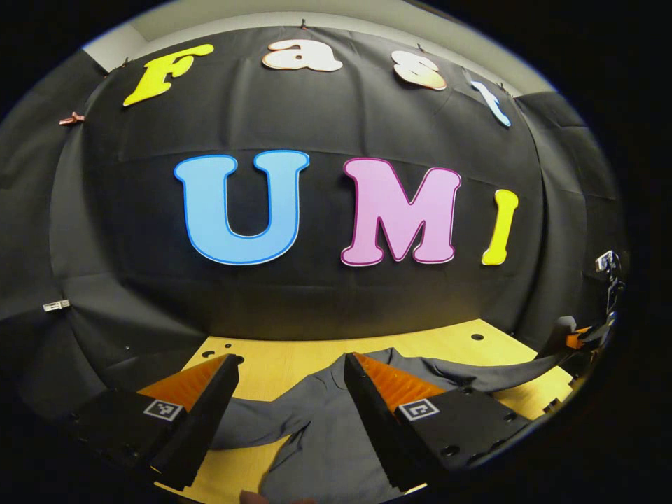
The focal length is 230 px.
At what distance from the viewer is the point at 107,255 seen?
40.8 cm

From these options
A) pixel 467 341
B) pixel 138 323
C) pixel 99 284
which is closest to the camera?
pixel 99 284

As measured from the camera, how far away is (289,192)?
1.659ft

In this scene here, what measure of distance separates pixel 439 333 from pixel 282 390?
0.595 metres

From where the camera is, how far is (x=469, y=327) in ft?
2.477

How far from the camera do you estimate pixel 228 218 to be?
1.601 feet

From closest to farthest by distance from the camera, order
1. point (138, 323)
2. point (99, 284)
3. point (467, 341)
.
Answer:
1. point (99, 284)
2. point (138, 323)
3. point (467, 341)

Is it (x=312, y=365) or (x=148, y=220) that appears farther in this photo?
(x=312, y=365)

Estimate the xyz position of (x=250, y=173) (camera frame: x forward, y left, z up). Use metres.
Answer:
(0.476, 0.194, 0.214)

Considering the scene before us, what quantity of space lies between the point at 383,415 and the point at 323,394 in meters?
0.457

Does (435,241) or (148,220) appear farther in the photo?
(435,241)

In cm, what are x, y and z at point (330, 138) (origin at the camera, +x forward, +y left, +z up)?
(49.7, 0.1, 32.0)

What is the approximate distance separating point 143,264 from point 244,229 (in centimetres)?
33.3

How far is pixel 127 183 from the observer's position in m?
0.386

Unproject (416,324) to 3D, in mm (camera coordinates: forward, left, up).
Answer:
(714, -293, -279)

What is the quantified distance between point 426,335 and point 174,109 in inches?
45.23

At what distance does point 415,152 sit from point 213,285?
2.286ft

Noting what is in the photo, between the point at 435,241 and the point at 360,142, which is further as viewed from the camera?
the point at 435,241

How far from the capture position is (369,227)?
1.857ft

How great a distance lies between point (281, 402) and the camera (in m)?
0.379

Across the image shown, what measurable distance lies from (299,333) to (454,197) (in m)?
0.668

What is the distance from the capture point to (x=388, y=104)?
0.498 m

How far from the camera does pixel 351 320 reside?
2.153 feet
